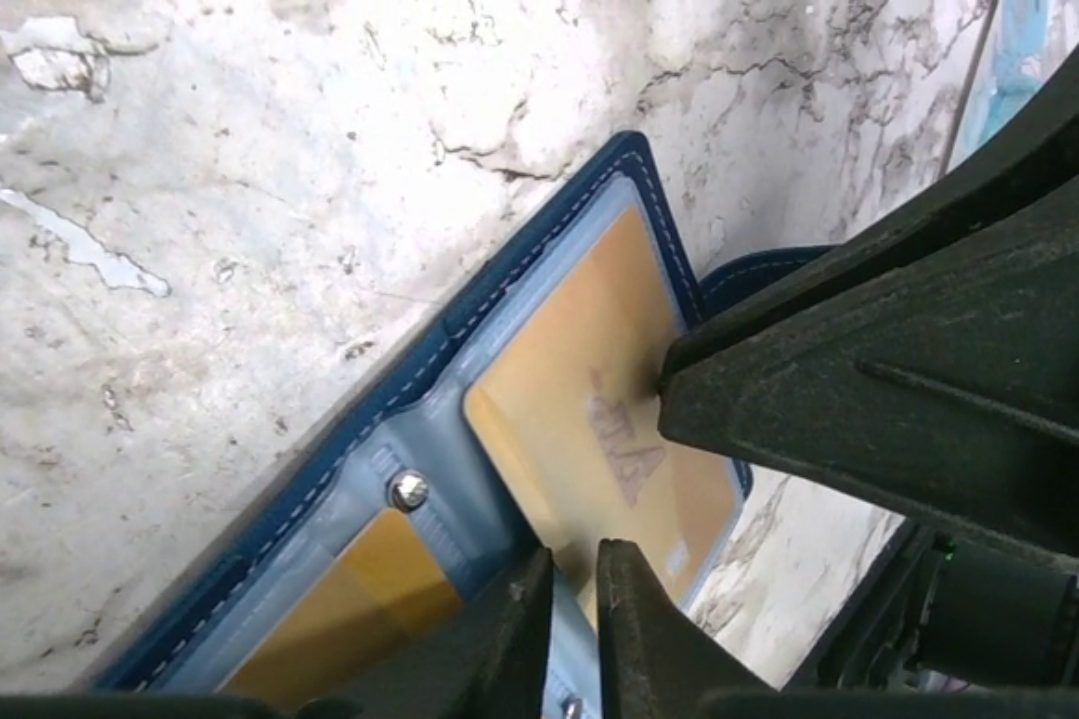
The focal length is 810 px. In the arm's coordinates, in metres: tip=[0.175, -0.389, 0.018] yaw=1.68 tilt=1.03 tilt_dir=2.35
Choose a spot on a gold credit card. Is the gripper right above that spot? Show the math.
Gold credit card: at (602, 482)
Spot straight below the gripper: (567, 554)
Offset right in the picture ≈ 0.012 m
Offset up in the picture ≈ 0.011 m
Picture right, in the arm's axes = (cos(yaw), sin(yaw)) = (cos(1.68), sin(1.68)) = (-0.109, 0.994)
Picture up, in the arm's axes = (-sin(yaw), cos(yaw)) = (-0.994, -0.109)
Move = offset right * picture right + offset up * picture up = 0.012 * (-0.109, 0.994) + 0.011 * (-0.994, -0.109) = (-0.012, 0.011) m
New position = tip + move = (0.175, -0.389) + (-0.012, 0.011) = (0.163, -0.378) m
Distance to move = sqrt((-0.012)^2 + 0.011^2) = 0.016 m
Lined up (within 0.02 m)? 0.016 < 0.02, so yes
